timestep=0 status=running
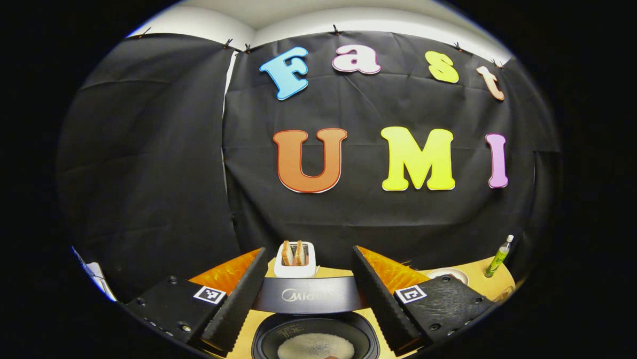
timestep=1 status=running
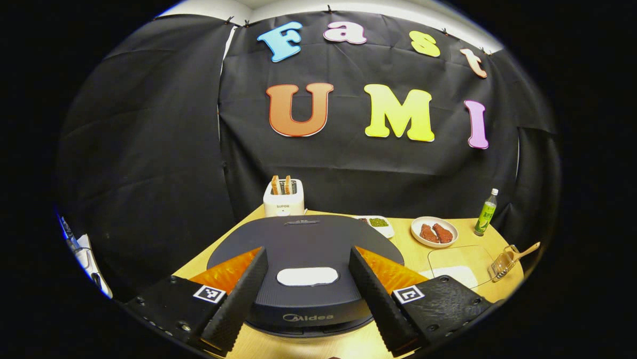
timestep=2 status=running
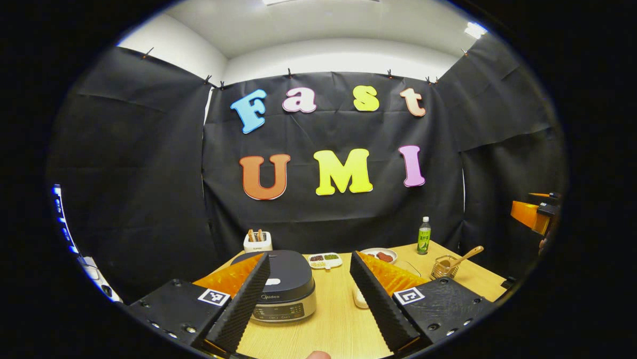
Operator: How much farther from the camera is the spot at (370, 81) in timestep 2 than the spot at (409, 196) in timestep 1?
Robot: 280 millimeters
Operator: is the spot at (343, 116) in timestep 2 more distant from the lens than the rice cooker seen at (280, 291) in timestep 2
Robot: yes
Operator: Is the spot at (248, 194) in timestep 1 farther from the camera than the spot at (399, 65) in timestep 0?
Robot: yes
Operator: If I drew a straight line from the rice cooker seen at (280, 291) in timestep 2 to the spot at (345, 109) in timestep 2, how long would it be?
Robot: 1108 millimeters
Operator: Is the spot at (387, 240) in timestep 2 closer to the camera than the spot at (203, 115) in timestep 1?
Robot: no
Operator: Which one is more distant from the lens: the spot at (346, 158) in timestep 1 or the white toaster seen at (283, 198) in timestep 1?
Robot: the spot at (346, 158) in timestep 1
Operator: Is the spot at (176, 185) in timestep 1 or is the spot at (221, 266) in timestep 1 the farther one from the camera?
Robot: the spot at (176, 185) in timestep 1
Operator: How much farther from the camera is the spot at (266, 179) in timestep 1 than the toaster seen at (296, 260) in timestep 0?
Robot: 339 millimeters
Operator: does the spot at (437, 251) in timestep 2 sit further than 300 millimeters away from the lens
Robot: yes
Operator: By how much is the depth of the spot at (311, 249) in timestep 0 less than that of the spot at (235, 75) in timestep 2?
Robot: 527 millimeters
